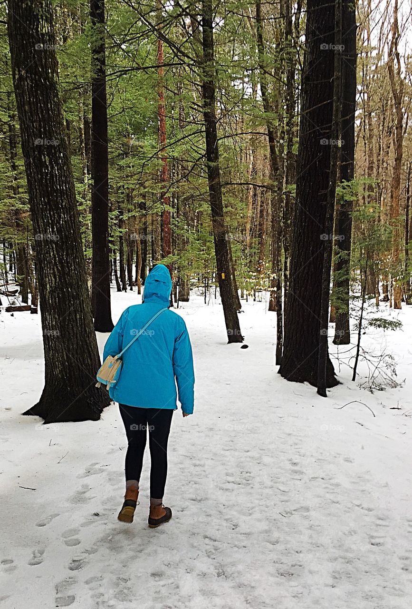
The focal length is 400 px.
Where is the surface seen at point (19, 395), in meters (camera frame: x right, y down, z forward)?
(-3.16, 1.53, 6.77)

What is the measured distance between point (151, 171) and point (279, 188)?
6.23m

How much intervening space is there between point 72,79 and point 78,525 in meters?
9.99

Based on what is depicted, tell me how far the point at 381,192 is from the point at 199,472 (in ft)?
77.6

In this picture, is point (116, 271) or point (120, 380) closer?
point (120, 380)

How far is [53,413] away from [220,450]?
2480 mm

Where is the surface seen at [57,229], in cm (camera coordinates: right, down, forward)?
(-208, -105, 560)

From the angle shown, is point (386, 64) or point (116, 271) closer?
point (386, 64)

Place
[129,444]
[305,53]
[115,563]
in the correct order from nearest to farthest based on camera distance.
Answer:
[115,563] → [129,444] → [305,53]

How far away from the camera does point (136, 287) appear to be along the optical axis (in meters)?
36.9

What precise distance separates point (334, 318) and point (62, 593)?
1230cm

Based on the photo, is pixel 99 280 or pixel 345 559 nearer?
pixel 345 559

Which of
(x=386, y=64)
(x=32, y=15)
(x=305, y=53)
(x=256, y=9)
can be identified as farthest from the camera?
(x=386, y=64)

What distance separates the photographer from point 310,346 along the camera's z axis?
24.0 ft

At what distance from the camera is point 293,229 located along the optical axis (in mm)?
7520

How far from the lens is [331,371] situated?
7.51 m

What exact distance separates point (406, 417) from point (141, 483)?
4247 mm

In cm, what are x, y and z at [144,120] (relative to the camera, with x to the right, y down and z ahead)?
(-330, -990, 2155)

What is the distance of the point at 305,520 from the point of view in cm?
348

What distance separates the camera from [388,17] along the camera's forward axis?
61.5 ft

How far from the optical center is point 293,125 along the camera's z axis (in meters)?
8.51

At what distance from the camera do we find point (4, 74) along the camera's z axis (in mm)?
8867

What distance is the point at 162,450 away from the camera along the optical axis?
3.33 metres
